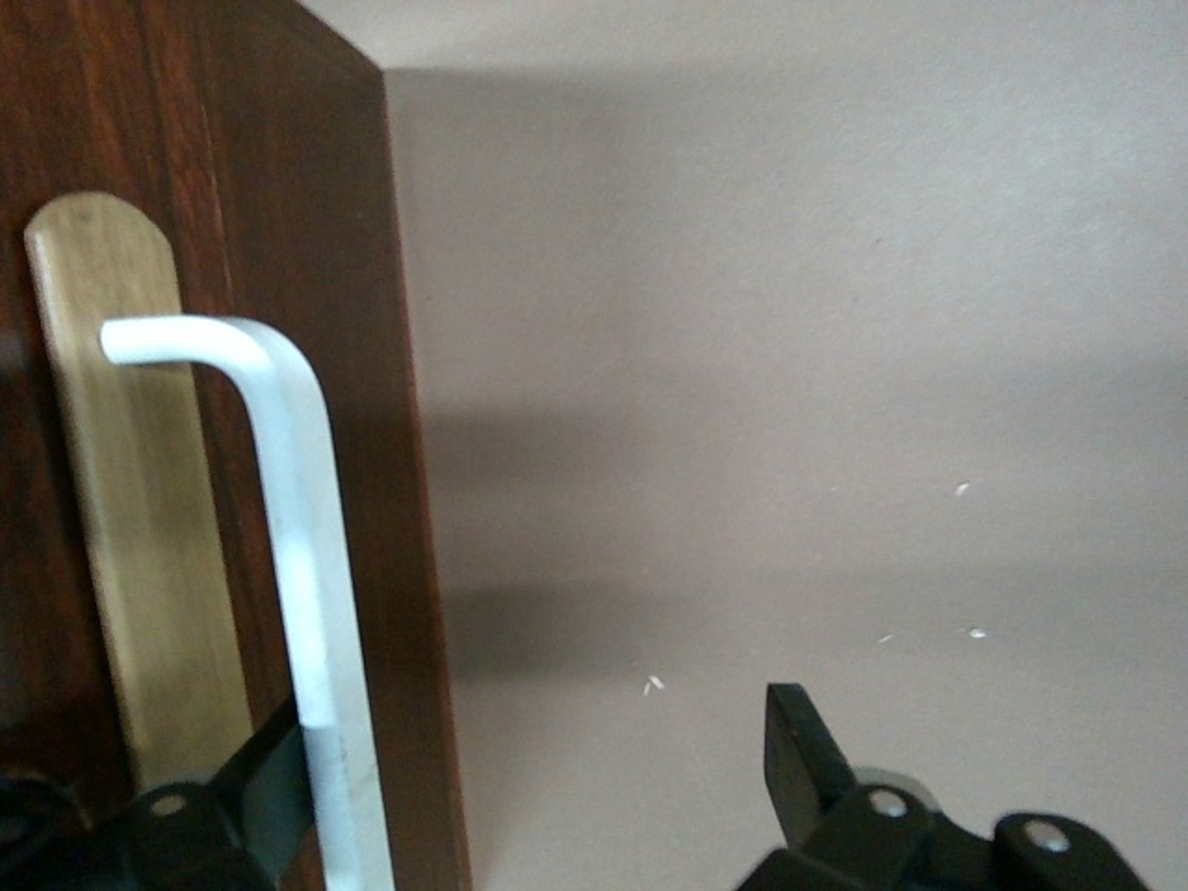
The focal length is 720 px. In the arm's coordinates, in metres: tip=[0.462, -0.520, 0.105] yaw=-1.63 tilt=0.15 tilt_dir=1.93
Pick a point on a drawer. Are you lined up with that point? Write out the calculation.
Drawer: at (130, 557)
Going straight down, the gripper lands at: (615, 570)
Gap right in the image ≈ -0.068 m
Gap up in the image ≈ 0.049 m
Image right, in the arm's axes = (cos(yaw), sin(yaw)) = (cos(-1.63), sin(-1.63)) = (-0.059, -0.998)
Image up, in the arm's axes = (-sin(yaw), cos(yaw)) = (0.998, -0.059)
Move = gap right * image right + gap up * image up = -0.068 * (-0.059, -0.998) + 0.049 * (0.998, -0.059) = (0.053, 0.065) m
Goal = tip + move = (0.462, -0.520) + (0.053, 0.065) = (0.515, -0.455) m
Length of the move = sqrt(0.053^2 + 0.065^2) = 0.084 m
Lined up (within 0.02 m)? 0.084 >= 0.02, so no
